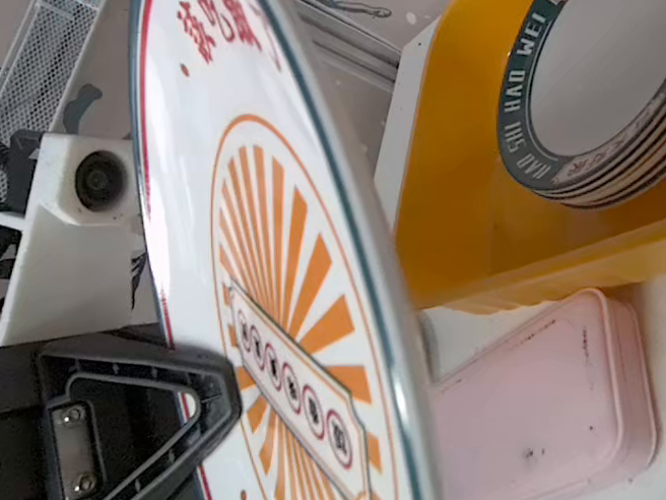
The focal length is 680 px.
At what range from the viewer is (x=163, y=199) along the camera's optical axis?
223mm

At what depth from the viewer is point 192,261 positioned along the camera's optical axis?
0.221 metres

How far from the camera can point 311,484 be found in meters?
0.165

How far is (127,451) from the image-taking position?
25.3 cm

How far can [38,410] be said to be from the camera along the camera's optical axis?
0.254 meters

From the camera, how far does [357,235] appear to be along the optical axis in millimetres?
84

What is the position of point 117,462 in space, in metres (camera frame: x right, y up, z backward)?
(-0.069, -0.065, -0.250)

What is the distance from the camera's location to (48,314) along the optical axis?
27.6 cm

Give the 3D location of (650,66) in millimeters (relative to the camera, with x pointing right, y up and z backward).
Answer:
(163, 88, -322)

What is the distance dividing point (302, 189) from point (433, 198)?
37.4cm

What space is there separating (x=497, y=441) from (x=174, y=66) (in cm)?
28.0

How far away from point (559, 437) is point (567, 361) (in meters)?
0.036

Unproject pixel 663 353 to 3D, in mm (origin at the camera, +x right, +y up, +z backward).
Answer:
(165, -48, -320)

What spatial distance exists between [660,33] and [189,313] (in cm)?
26.3

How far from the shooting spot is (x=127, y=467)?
25.2 cm

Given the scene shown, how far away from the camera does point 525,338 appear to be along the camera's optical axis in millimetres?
381
